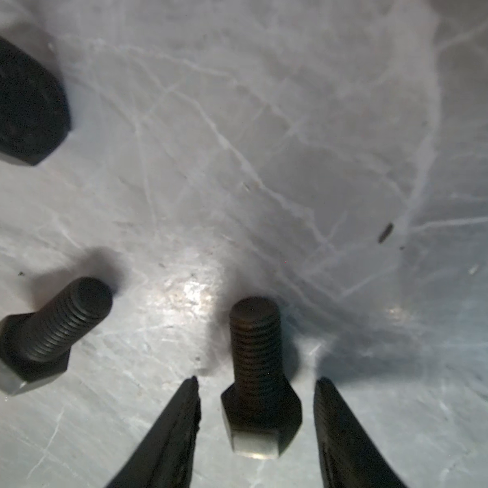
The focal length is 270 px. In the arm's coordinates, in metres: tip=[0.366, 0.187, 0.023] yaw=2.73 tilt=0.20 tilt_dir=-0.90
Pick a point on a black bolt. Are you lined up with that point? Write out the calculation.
Black bolt: pixel (255, 338)
Going straight down, the gripper lands at: (253, 393)
Error right in the picture: about 0.002 m
Error up in the picture: about 0.027 m
Picture right, in the arm's axes = (cos(yaw), sin(yaw)) = (cos(2.73), sin(2.73)) = (-0.916, 0.400)
Picture up, in the arm's axes = (-sin(yaw), cos(yaw)) = (-0.400, -0.916)
Move = error right * picture right + error up * picture up = 0.002 * (-0.916, 0.400) + 0.027 * (-0.400, -0.916) = (-0.013, -0.024) m
Goal = tip + move = (0.366, 0.187) + (-0.013, -0.024) = (0.353, 0.163) m
Distance to move = sqrt((-0.013)^2 + (-0.024)^2) = 0.027 m
Lined up (within 0.02 m)? 0.027 >= 0.02, so no
